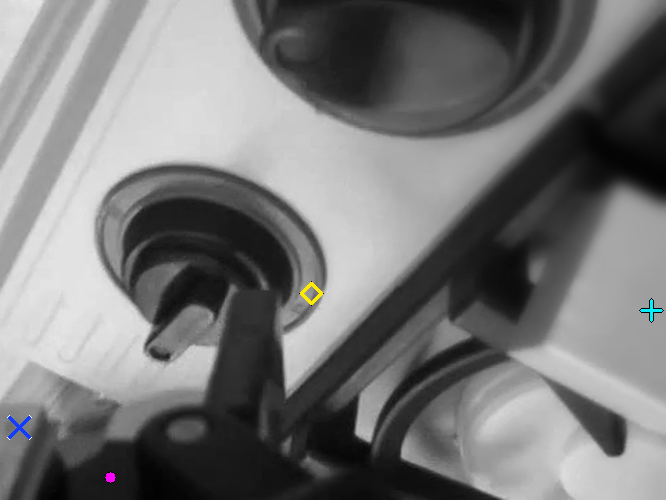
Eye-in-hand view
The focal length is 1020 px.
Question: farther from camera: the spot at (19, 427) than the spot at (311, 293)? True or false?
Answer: False.

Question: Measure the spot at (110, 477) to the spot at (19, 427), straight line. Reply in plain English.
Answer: Straight-line distance, the spot at (110, 477) to the spot at (19, 427): 1.2 cm.

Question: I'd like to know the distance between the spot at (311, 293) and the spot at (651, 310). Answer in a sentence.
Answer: Between the spot at (311, 293) and the spot at (651, 310), the distance is 7.9 cm.

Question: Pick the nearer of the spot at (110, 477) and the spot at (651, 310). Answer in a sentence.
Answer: Between the spot at (651, 310) and the spot at (110, 477), the nearer to the camera turns out to be the spot at (110, 477).

